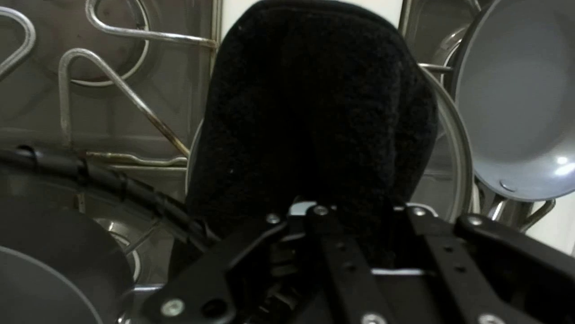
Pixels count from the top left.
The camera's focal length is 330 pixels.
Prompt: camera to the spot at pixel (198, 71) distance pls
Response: About 30.8 cm.

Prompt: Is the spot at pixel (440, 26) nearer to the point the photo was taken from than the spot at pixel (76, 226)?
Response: No

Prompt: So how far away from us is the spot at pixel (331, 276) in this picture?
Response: Depth: 8.4 cm.

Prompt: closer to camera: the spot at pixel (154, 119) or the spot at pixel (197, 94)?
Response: The closer one is the spot at pixel (154, 119).

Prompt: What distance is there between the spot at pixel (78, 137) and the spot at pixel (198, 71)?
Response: Roughly 12.9 cm in a straight line.

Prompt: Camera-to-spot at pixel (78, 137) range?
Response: 31.0 cm.

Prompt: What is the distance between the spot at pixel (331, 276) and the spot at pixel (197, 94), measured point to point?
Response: Looks like 26.8 cm.

